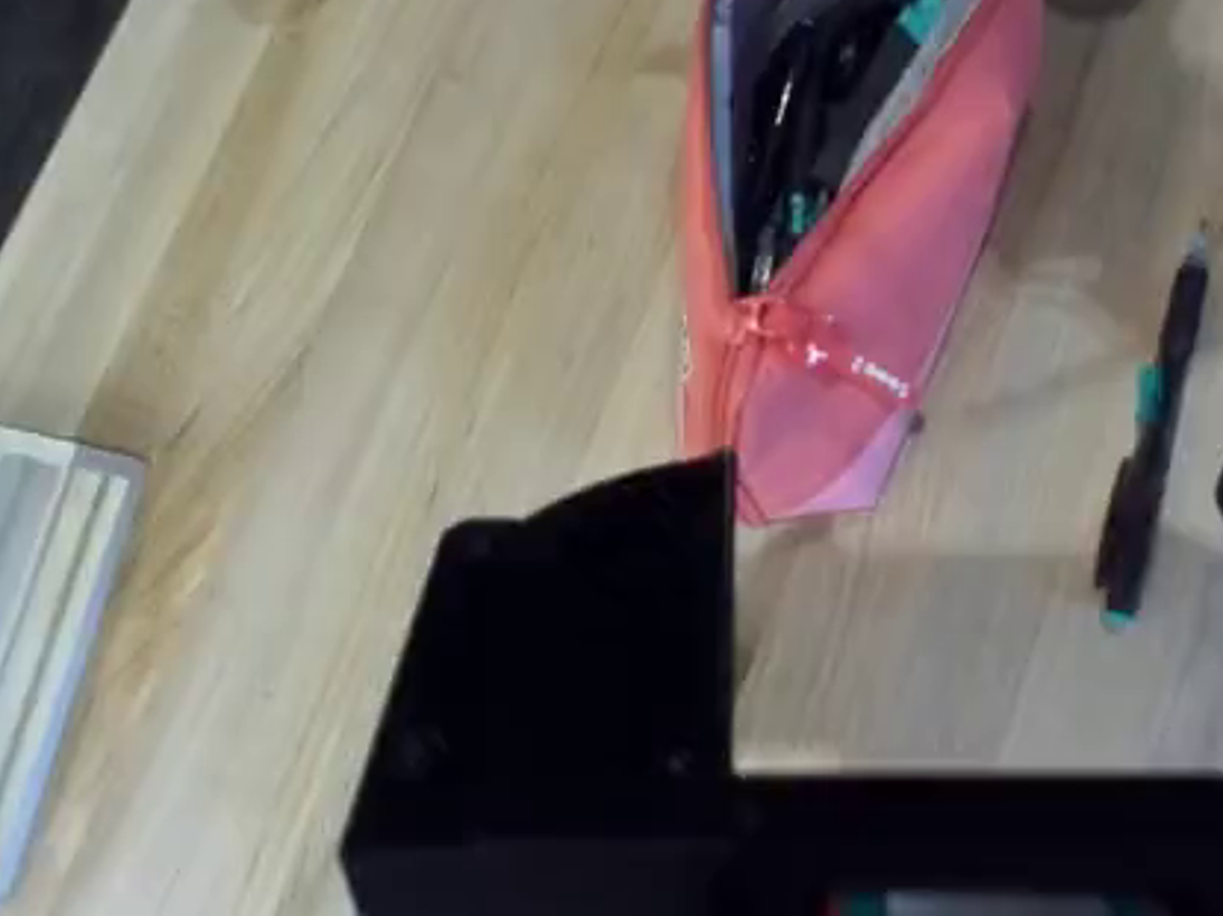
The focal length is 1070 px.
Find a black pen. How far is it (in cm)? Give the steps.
Pixel: (1150, 440)
Edge pixels: (1109, 620), (1191, 240)
Size in pixels = √((1191 - 1109)² + (620 - 240)²) = 389 px
True size ≈ 14.3 cm
Distance from the camera = focal length · true size / size in pixels = 1070 · 14.3 / 389 = 39.3 cm
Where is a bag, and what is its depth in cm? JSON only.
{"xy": [853, 207], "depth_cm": 34.2}
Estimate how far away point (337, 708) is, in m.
0.42
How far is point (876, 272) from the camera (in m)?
0.34
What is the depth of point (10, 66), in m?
1.65
